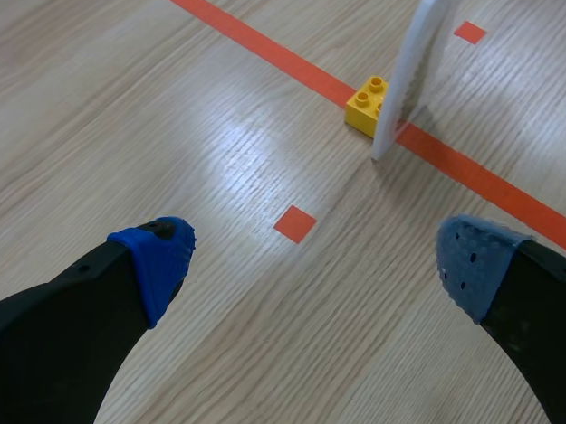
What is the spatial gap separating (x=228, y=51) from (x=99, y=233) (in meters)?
0.173

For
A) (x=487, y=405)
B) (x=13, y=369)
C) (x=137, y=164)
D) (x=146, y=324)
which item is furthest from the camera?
(x=137, y=164)

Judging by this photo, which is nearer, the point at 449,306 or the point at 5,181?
the point at 449,306

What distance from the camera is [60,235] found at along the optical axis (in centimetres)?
23.3

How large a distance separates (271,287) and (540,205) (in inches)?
6.94

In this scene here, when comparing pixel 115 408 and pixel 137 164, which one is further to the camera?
pixel 137 164

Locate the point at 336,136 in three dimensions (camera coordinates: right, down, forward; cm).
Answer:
(3.7, -5.3, 25.0)

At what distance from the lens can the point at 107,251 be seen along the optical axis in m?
0.087

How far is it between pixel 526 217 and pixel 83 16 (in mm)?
385

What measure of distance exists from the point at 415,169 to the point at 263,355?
0.152 meters

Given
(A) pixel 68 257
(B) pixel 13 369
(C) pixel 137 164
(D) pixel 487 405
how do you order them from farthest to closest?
(C) pixel 137 164 → (A) pixel 68 257 → (D) pixel 487 405 → (B) pixel 13 369

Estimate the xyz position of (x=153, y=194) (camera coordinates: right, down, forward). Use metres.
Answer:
(-0.087, -0.012, 0.241)

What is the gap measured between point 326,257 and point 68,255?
0.164 metres

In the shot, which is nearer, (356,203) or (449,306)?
(449,306)

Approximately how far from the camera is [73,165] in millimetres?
255

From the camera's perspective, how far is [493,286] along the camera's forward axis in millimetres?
90

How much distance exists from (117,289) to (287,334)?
0.133 m

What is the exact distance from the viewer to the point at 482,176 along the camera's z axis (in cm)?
23.0

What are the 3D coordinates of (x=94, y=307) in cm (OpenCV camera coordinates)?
(-4.1, 2.1, 7.8)

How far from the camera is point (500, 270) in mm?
87

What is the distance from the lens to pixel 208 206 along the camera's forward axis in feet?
0.770

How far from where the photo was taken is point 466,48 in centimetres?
27.6

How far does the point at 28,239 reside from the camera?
0.234 m
